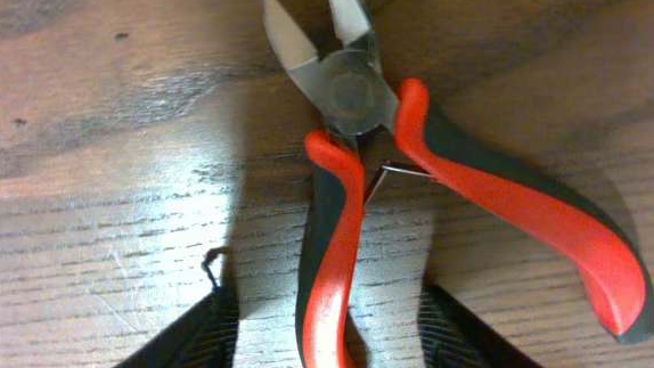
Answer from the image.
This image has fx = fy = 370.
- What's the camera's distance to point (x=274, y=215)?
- 3 in.
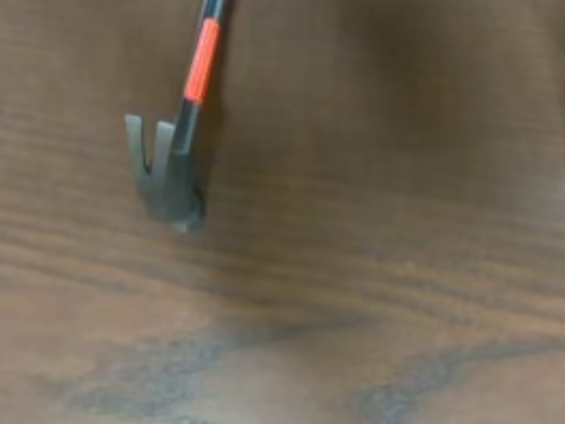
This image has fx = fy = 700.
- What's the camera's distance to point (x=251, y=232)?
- 11 in.
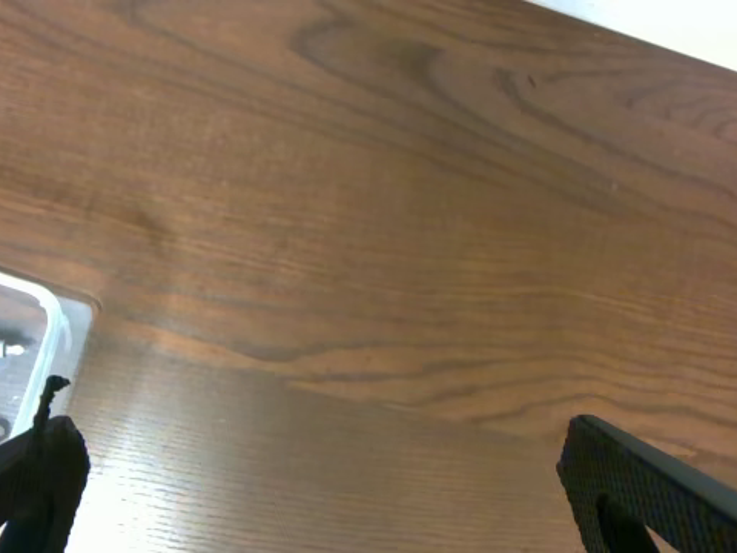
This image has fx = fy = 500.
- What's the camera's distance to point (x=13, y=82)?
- 13 in.
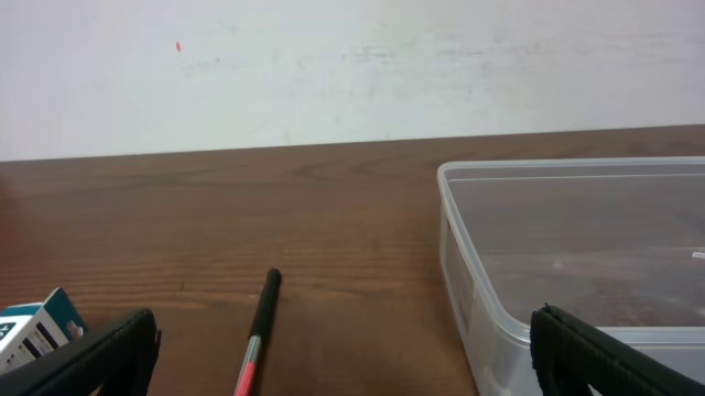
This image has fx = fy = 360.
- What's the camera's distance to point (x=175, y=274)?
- 14 in.
